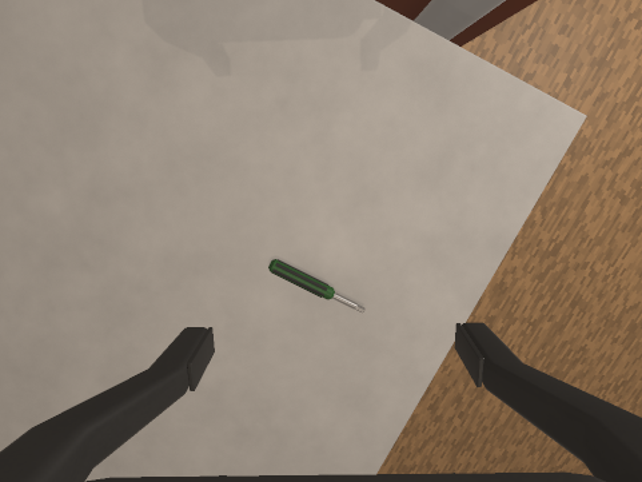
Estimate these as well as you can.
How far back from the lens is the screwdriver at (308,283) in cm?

44.4 centimeters

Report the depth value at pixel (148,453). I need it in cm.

50.7 centimeters

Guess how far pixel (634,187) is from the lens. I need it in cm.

122.1 centimeters

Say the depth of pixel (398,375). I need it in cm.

48.9 centimeters

